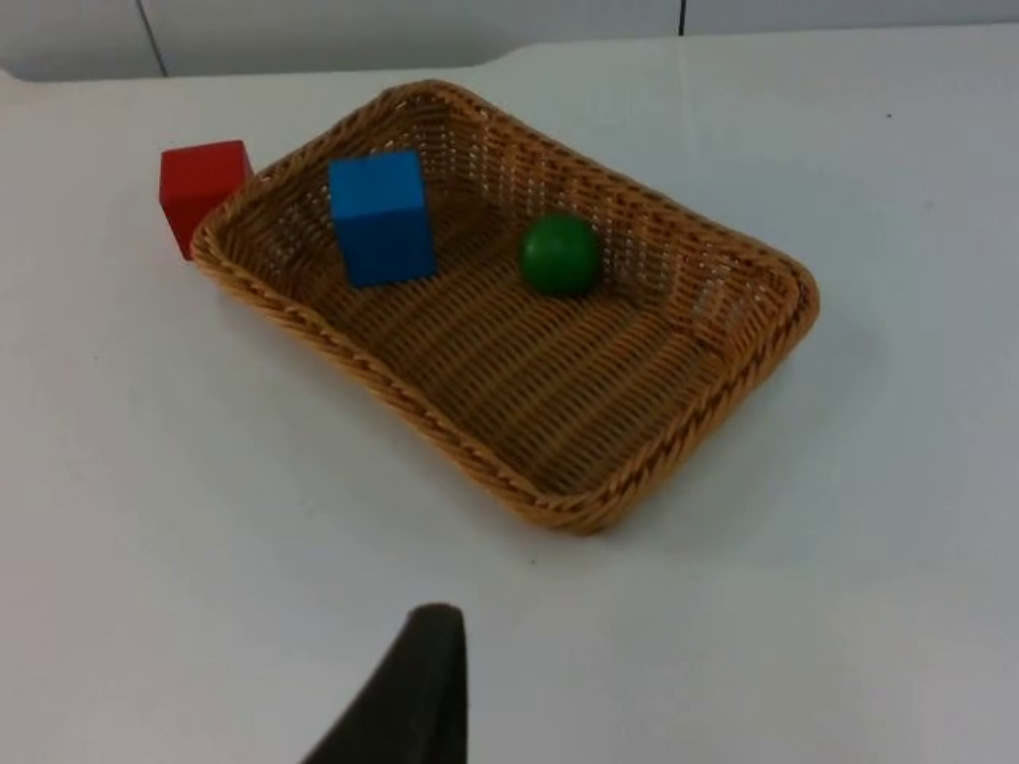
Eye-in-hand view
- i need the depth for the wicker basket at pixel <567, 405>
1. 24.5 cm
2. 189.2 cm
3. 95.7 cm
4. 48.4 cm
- 4
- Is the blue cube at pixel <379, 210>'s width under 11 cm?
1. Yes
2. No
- 1
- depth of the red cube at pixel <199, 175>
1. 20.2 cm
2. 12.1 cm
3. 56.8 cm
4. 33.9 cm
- 3
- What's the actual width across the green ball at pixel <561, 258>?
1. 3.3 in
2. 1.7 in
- 2
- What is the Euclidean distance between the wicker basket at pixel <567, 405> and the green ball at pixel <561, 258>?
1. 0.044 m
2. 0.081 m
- 2
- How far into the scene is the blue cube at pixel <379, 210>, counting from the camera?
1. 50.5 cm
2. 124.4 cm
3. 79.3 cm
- 1
